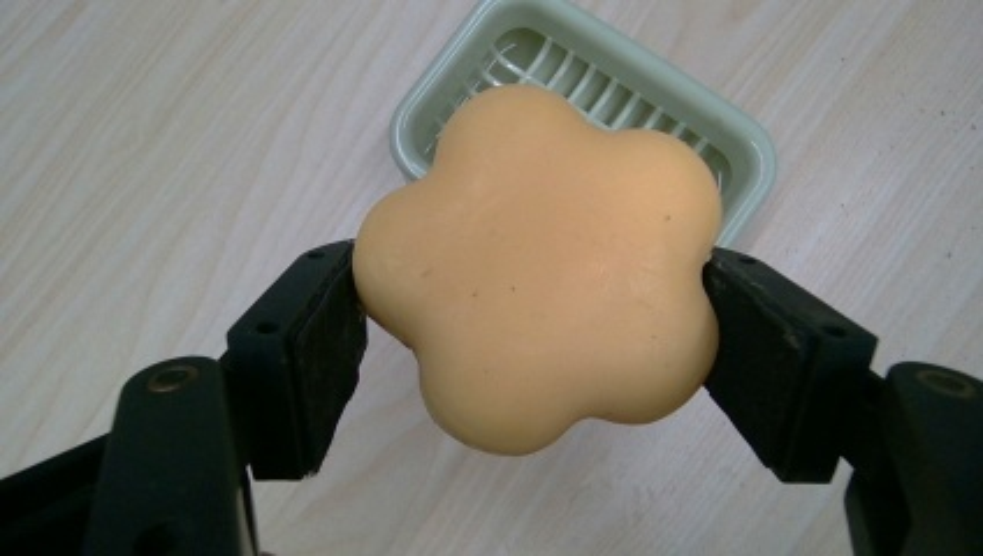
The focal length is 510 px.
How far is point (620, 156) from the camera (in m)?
0.09
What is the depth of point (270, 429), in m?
0.07
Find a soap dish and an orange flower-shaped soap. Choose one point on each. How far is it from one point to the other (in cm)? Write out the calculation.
Soap dish: pixel (527, 40), depth ≈ 19.4 cm
Orange flower-shaped soap: pixel (529, 255), depth ≈ 8.0 cm
Difference in the image plane ≈ 8.9 cm
Depth difference = 19.4 - 8.0 = 11.4 cm
Total distance = √(difference in the image plane² + depth difference²) = √(8.9² + 11.4²) = 14.5 cm
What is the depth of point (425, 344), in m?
0.08
